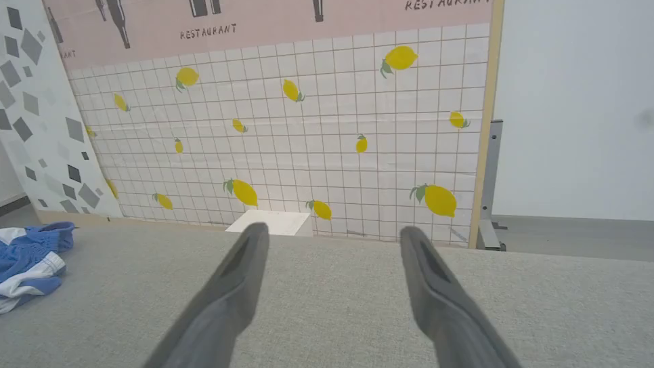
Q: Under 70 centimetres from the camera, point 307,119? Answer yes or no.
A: no
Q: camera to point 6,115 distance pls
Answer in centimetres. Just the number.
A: 125.1
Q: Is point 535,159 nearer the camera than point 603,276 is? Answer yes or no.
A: no
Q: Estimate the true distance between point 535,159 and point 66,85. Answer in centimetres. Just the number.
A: 147.6
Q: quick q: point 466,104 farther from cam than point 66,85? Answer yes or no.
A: no
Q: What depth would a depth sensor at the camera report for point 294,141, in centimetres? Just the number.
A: 94.4
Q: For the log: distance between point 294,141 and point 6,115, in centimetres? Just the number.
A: 120.0
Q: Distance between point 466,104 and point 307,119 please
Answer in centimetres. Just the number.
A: 39.2
